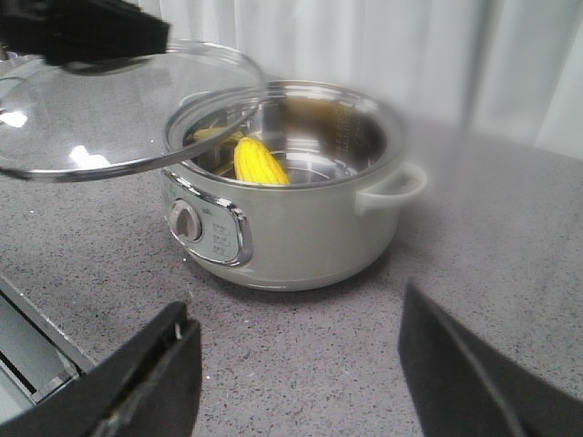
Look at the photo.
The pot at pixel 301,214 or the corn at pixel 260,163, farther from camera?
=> the corn
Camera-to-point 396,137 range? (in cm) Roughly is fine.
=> approx. 42 centimetres
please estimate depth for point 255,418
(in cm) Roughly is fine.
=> approx. 34 centimetres
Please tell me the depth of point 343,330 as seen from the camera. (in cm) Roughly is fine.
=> approx. 41 centimetres
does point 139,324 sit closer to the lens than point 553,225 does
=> yes
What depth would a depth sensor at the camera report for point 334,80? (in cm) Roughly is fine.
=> approx. 86 centimetres
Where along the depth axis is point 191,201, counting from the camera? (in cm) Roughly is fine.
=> approx. 39 centimetres
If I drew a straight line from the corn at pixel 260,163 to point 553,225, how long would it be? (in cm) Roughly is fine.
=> approx. 35 centimetres
